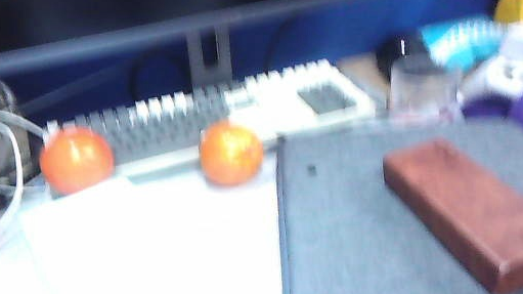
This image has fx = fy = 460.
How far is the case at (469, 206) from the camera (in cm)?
38.4
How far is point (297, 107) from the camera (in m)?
0.638
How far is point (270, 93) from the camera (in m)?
0.666
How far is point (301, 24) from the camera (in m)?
0.736
